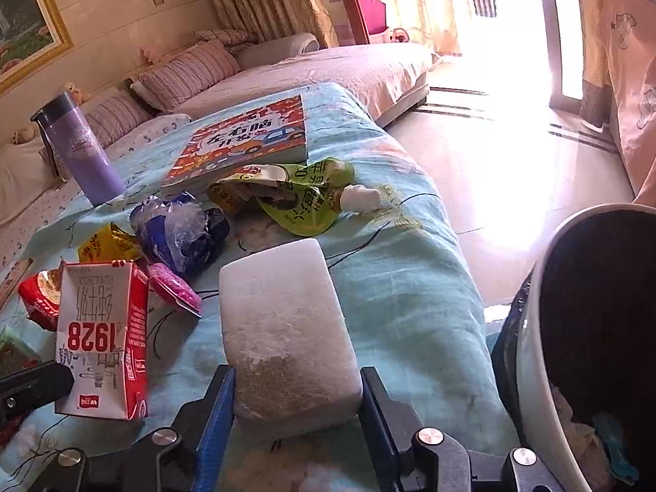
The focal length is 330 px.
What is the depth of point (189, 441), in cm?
7.6
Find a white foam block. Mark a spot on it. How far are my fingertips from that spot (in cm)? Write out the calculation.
Where the fingertips would meet: at (296, 379), depth ~ 12.9 cm
White foam block: at (288, 347), depth ~ 11.6 cm
Forward = object depth - fingertip depth = 11.6 - 12.9 = -1.3 cm
Right of the fingertips ~ -0.3 cm
Down from the fingertips ~ -1.6 cm
Distance = sqrt(forward**2 + right**2 + down**2) = sqrt((-1.3)**2 + (-0.3)**2 + (-1.6)**2) = 2.1 cm
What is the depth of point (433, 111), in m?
1.543
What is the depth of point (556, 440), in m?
0.077
